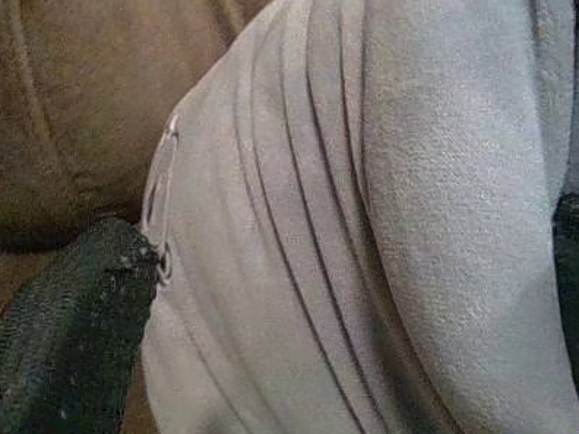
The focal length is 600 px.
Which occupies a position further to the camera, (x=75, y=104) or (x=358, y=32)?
(x=75, y=104)

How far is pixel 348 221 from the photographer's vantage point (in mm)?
97

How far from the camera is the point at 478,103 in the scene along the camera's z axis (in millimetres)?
78

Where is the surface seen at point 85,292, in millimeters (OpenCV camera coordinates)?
(-27, 10, 79)

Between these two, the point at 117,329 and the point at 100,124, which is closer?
the point at 117,329

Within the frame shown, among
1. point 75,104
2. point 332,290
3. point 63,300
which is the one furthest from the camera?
point 75,104

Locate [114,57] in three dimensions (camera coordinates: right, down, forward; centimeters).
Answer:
(-9.8, -9.0, 33.3)

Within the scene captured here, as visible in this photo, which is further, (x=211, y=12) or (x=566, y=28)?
(x=211, y=12)

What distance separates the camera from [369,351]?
98 mm

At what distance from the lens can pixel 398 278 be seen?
8.2 centimetres

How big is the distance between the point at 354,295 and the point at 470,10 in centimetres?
4.7

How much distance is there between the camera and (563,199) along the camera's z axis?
0.297ft

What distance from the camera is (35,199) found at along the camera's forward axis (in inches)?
13.84

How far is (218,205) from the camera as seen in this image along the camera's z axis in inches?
5.44

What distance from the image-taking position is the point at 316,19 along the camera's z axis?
0.113 meters

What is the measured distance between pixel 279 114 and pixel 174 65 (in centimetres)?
25.6

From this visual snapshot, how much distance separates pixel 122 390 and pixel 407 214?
0.157 ft

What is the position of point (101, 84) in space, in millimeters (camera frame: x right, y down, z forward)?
(-105, -74, 330)

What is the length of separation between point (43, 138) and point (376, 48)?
0.286 m

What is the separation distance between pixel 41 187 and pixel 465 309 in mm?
318

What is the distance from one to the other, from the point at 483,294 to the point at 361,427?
4.3 centimetres

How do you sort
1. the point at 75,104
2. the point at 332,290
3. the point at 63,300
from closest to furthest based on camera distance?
the point at 63,300 → the point at 332,290 → the point at 75,104

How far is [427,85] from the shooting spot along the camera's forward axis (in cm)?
8.0
